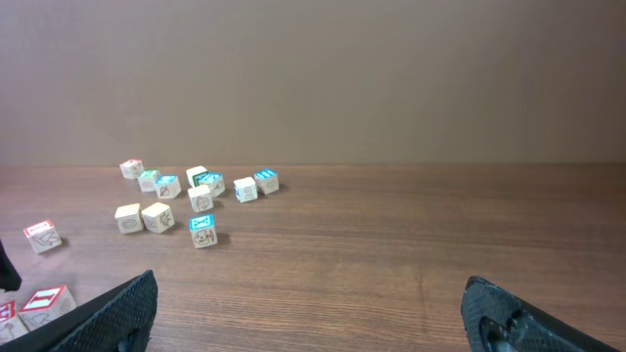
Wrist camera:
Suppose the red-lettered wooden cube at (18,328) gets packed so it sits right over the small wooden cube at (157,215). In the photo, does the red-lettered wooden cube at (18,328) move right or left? right
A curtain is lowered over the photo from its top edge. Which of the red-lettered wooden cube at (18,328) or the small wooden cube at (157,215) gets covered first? the small wooden cube
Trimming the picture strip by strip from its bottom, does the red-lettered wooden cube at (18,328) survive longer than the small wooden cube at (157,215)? no
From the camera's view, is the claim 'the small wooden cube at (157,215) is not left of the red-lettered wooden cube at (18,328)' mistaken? no
